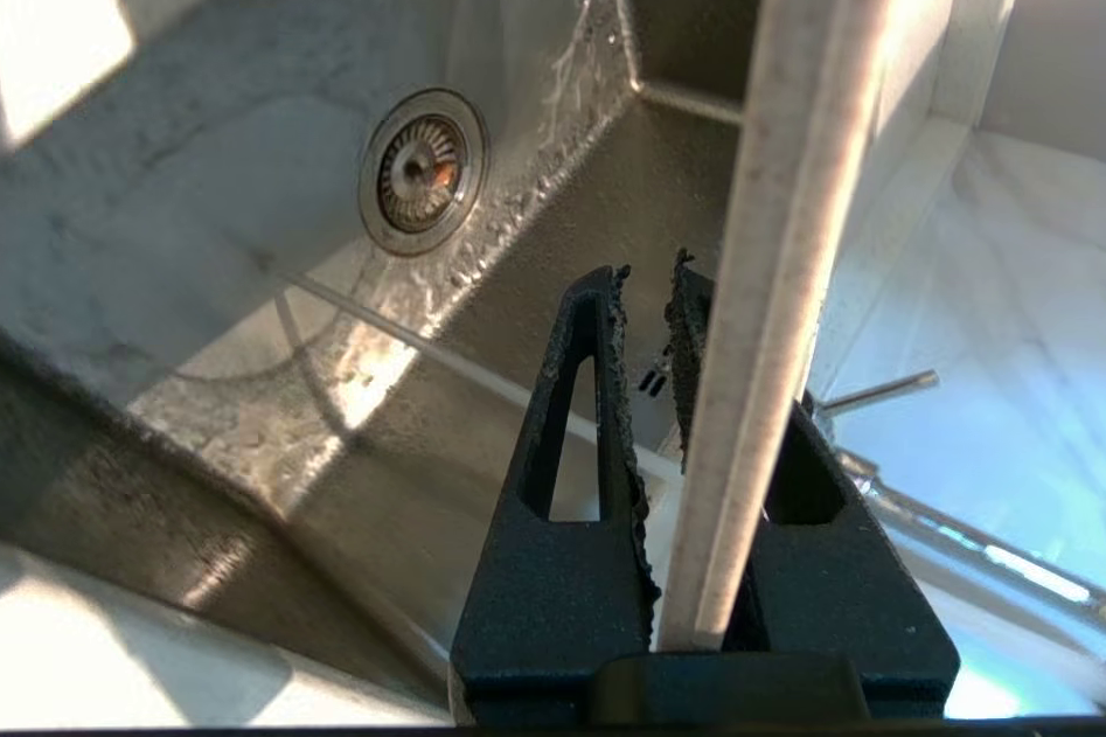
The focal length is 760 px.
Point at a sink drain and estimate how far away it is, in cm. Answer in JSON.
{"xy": [428, 148], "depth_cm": 50.8}
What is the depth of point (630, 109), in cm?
67.0
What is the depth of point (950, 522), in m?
0.48
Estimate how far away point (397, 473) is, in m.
0.52
